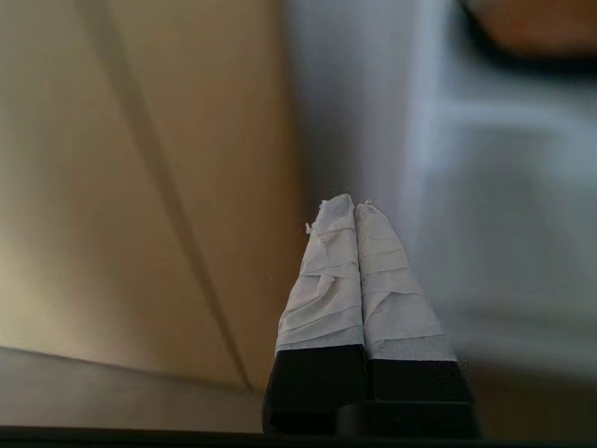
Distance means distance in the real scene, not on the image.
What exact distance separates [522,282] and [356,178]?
1.791 ft

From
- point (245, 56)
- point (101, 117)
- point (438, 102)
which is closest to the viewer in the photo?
point (245, 56)

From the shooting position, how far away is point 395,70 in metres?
0.446

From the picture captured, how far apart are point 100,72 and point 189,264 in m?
0.287

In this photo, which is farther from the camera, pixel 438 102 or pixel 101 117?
pixel 438 102

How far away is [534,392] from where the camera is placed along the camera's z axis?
787 millimetres

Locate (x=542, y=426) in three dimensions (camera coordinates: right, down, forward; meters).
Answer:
(0.463, 0.384, 0.744)

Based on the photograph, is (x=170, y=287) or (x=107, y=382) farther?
(x=107, y=382)

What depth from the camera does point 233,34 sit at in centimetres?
34.2

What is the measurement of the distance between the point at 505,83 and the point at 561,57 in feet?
0.241

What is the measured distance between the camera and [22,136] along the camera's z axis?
1.569ft

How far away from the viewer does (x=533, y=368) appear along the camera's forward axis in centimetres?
81.0

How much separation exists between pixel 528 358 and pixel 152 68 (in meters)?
0.837

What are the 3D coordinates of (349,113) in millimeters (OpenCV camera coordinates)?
(63, -134, 491)

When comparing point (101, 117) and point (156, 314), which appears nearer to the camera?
point (101, 117)

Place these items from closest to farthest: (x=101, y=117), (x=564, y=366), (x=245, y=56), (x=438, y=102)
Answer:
(x=245, y=56)
(x=101, y=117)
(x=438, y=102)
(x=564, y=366)

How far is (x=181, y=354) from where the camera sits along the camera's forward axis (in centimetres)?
80.1

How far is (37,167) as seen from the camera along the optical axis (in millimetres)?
510

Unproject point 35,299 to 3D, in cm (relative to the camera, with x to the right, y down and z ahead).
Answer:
(-48.7, 14.0, 76.4)

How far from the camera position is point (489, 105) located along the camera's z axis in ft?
1.862

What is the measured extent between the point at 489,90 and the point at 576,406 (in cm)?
63.6

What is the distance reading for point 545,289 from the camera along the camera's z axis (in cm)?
84.7

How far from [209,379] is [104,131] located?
0.595 m
